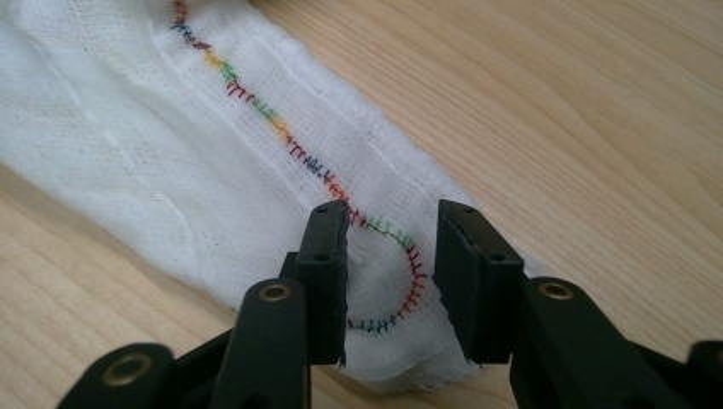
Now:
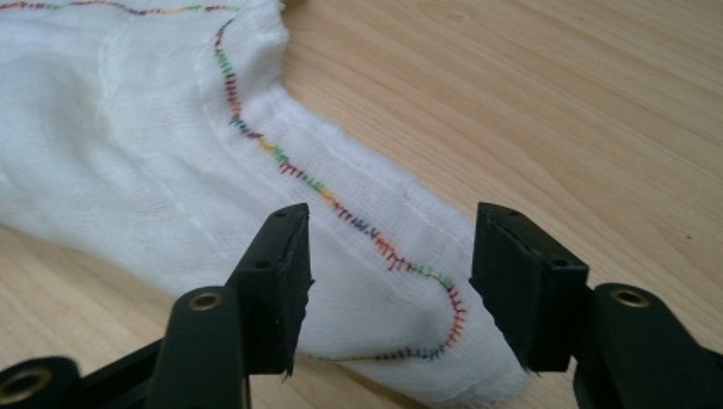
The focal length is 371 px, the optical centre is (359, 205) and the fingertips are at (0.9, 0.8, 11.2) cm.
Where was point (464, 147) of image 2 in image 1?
[481, 80]
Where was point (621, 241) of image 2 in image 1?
[658, 193]
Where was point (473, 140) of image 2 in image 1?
[491, 72]
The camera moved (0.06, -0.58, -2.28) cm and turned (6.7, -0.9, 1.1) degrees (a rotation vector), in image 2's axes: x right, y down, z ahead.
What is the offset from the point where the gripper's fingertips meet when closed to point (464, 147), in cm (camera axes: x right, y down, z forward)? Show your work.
In image 1: (481, 80)
Lens distortion: small
Without the rotation = (481, 80) rotated by (-6.7, 0.9, -1.1) degrees = (482, 124)
Disparity in y = 124 - 147 = -23 px
Pixels from centre = 124 - 205 = -81 px
Depth = (focal length * move down - pixels from centre * move ahead) / disparity = (371 * (-0.58) - (-81) * (-2.28)) / (-23) = (-215.18 - 184.68) / (-23) = -399.86 / (-23) = 17.4 cm
Right of the camera = (x - centre x) * depth / focal length = (464 - 359) * 17.4 / 371 = 4.9 cm
Down from the camera = (y - centre y) * depth / focal length = (147 - 205) * 17.4 / 371 = -2.7 cm
From the fingertips = (right, down, depth) - fingertips = (4.9, -2.7, 17.4) - (0.9, 0.8, 11.2) = (4.0, -3.5, 6.2) cm
Between the fingers? no
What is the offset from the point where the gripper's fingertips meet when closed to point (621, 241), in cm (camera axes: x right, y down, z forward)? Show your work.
In image 1: (658, 193)
Lens distortion: small
Without the rotation = (658, 193) rotated by (-6.7, 0.9, -1.1) degrees = (669, 231)
Disparity in x = 669 - 621 = 48 px
Pixels from centre = 669 - 359 = 310 px
Depth = (focal length * move right - pixels from centre * move ahead) / disparity = (371 * 0.06 - 310 * (-2.28)) / 48 = (22.26 - (-706.8)) / 48 = 729.06 / 48 = 15.2 cm
Right of the camera = (x - centre x) * depth / focal length = (621 - 359) * 15.2 / 371 = 10.7 cm
Down from the camera = (y - centre y) * depth / focal length = (241 - 205) * 15.2 / 371 = 1.5 cm
From the fingertips = (right, down, depth) - fingertips = (10.7, 1.5, 15.2) - (0.9, 0.8, 11.2) = (9.8, 0.7, 4.0) cm
Between the fingers? no
